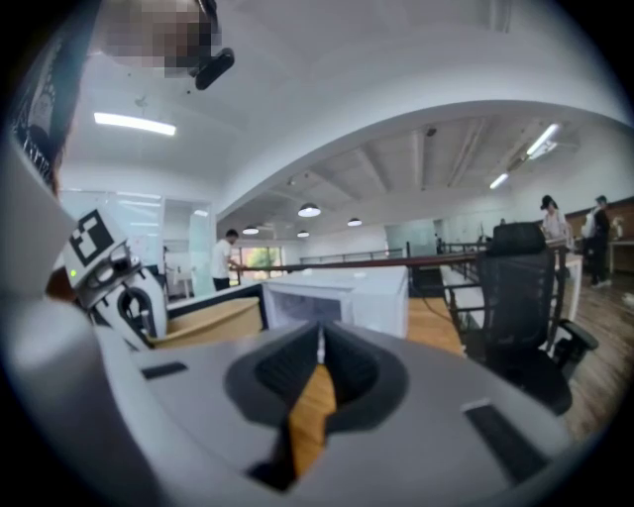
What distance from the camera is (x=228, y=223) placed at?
5.156 meters

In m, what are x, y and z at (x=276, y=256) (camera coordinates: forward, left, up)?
(6.148, 1.832, -0.361)

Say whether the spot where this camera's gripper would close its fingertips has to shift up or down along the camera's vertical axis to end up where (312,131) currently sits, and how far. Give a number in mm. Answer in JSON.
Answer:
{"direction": "up", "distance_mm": 1299}

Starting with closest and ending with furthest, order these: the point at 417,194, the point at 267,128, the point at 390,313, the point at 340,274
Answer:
the point at 390,313, the point at 340,274, the point at 267,128, the point at 417,194

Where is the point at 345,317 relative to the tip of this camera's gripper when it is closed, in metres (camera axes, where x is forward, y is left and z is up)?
(0.204, -0.062, -0.100)

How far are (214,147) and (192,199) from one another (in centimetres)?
120.8

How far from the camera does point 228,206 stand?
7.794 ft

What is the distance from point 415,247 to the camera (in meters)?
4.929

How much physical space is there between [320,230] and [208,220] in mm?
4413

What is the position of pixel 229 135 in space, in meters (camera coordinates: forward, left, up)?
(2.239, 1.779, 2.217)

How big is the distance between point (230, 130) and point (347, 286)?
343.5 cm

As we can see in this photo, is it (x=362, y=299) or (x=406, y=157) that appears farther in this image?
(x=406, y=157)

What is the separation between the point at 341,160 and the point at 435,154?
2.604m

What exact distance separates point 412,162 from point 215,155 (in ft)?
16.627

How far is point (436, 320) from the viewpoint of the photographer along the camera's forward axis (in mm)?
489

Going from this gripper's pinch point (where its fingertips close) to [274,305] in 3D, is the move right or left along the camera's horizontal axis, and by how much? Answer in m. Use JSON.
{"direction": "left", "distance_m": 0.149}

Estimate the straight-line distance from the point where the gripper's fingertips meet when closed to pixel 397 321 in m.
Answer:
0.229

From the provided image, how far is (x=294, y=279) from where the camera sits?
0.453 metres

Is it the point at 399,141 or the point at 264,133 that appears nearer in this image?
the point at 264,133

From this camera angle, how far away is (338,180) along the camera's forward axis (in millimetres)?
4490

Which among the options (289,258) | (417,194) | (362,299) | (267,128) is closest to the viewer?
(362,299)

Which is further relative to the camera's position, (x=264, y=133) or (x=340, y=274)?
(x=264, y=133)

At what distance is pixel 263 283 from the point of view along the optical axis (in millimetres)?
474

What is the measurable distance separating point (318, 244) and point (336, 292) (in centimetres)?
604.3

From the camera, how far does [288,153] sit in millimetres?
1531

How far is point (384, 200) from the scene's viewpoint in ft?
17.485

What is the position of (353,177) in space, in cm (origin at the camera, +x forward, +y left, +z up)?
(436.9, -102.5, 221.3)
